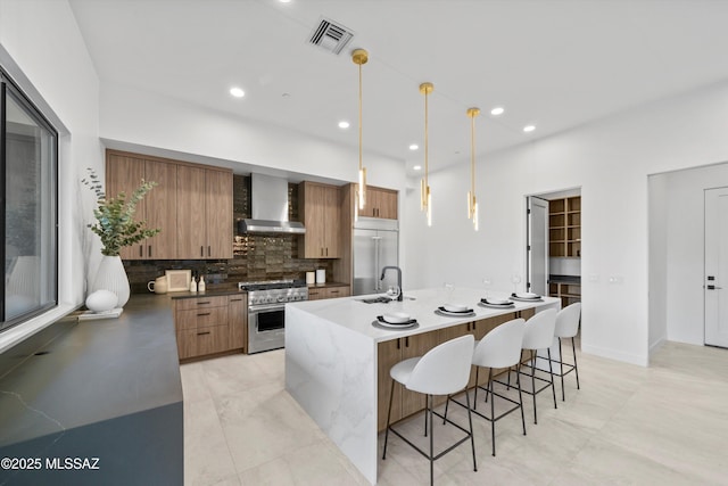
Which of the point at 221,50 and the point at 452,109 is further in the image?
the point at 452,109

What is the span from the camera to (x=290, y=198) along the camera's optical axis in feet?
15.8

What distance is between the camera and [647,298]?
11.5ft

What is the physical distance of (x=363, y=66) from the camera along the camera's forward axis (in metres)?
2.75

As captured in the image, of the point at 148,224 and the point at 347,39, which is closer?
the point at 347,39

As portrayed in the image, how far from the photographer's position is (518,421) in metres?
2.38

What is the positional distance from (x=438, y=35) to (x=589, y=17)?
41.2 inches

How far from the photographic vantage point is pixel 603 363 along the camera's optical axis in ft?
11.8

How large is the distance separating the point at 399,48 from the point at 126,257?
3.48 meters

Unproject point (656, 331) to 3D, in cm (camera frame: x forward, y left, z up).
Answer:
(420, -401, -122)

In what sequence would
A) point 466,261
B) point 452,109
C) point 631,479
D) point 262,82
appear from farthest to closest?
point 466,261 > point 452,109 > point 262,82 > point 631,479

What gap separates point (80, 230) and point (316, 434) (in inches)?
91.6

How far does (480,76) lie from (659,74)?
1.68 meters

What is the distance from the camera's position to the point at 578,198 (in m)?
5.49

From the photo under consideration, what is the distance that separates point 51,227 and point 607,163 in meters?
5.44

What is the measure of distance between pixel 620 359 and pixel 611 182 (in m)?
2.14

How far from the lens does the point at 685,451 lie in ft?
6.70

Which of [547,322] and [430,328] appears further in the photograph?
[547,322]

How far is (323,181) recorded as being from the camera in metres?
4.68

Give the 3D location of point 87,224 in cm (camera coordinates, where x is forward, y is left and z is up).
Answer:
(247, 223, 15)

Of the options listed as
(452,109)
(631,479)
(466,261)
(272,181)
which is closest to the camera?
(631,479)

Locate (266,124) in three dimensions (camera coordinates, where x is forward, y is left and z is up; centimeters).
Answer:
(394, 125, 152)

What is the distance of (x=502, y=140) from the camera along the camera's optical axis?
4570 millimetres
